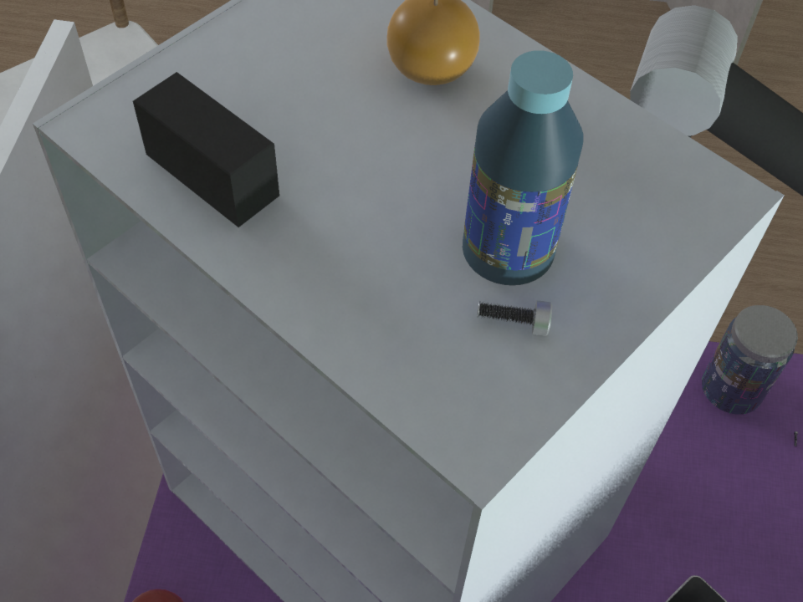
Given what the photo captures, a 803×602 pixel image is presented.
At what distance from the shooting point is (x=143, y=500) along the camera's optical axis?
145.8 centimetres

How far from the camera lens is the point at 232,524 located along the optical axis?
109.7 centimetres

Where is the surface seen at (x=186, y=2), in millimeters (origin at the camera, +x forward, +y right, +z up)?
(2929, -606, 842)

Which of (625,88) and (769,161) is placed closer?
(769,161)

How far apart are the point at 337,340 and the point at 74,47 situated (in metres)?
0.576

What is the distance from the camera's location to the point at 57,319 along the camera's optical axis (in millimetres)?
1054

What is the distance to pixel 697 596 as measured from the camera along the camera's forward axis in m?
1.065

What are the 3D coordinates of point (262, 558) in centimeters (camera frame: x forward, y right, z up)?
(107.7, -14.4, -26.6)

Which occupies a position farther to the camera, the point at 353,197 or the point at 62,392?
the point at 62,392

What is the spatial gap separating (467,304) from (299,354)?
0.099m

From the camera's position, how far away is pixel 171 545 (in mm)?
1087

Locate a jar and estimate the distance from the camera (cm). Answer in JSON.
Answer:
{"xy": [749, 359], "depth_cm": 110.5}

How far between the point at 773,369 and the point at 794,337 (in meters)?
0.041

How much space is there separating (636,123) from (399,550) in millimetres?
364

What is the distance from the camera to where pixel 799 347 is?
2.340 metres

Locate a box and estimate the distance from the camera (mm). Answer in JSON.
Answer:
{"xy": [207, 148], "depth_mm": 588}

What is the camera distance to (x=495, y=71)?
27.48 inches

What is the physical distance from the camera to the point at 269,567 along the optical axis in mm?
1072

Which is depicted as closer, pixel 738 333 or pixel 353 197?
pixel 353 197
